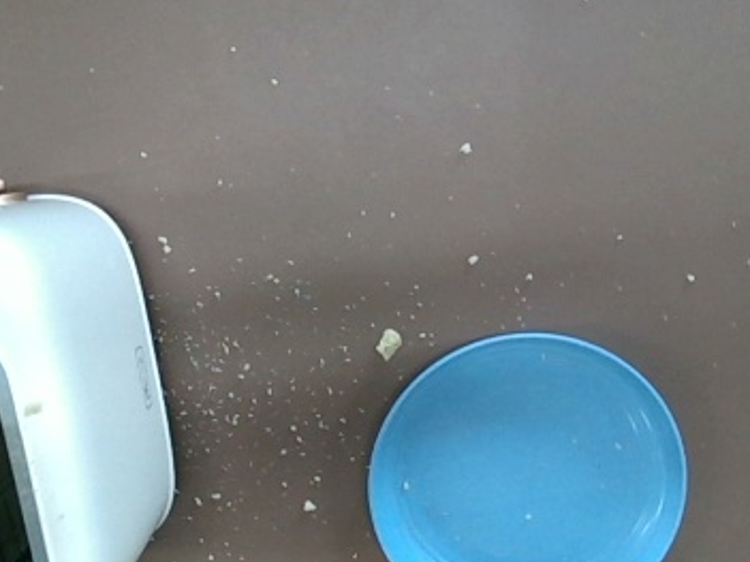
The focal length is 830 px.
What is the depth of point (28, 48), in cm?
51.2
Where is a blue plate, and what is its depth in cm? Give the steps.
Pixel: (528, 456)
Opposite edges: (370, 507), (682, 452)
Size in the image = √((682 − 370)² + (507 − 452)²) = 317 px
True size ≈ 19.8 cm
Distance = focal length × true size / size in the image = 830 × 19.8 / 317 = 51.8 cm
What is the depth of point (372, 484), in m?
0.522
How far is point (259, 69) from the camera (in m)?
0.510
